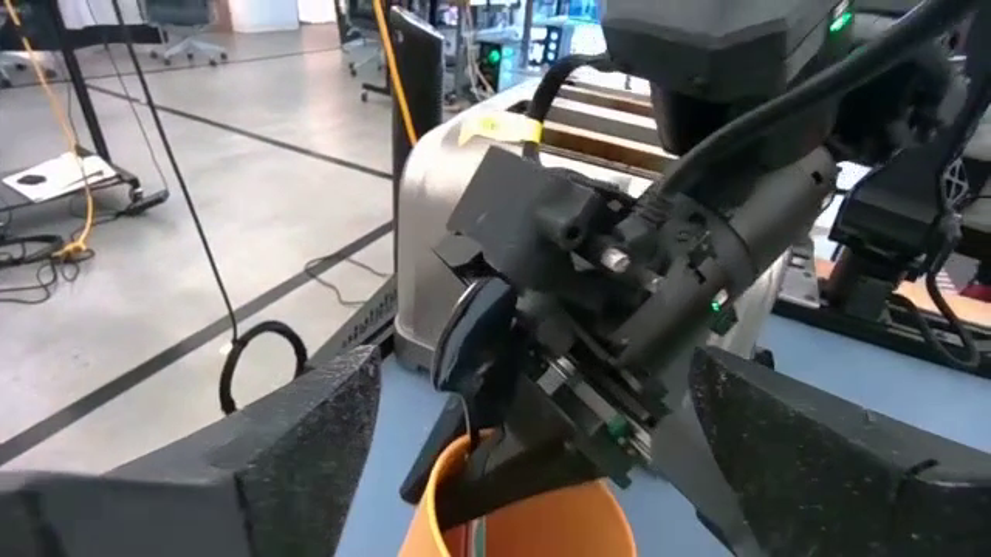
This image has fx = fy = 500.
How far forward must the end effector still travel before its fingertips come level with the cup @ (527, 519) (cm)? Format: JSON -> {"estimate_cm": 7.0}
